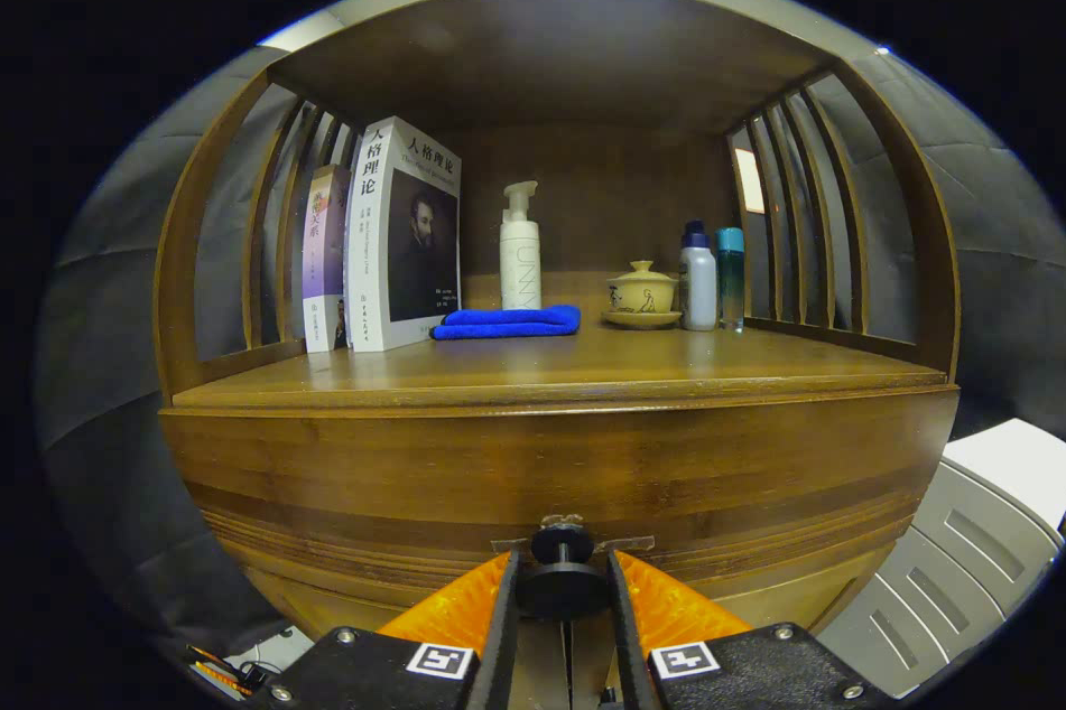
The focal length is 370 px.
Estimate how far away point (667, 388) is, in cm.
13.7
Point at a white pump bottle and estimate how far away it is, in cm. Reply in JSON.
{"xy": [521, 252], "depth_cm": 35.1}
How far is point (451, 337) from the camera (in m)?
0.33
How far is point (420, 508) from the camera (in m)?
0.14
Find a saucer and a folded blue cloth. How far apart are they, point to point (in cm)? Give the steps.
Saucer: pixel (642, 323), depth ≈ 36.2 cm
Folded blue cloth: pixel (508, 323), depth ≈ 33.0 cm
Gap across the image ≈ 13.2 cm
Depth gap = 36.2 - 33.0 = 3.2 cm
Total distance = √(gap across the image² + depth gap²) = √(13.2² + 3.2²) = 13.6 cm
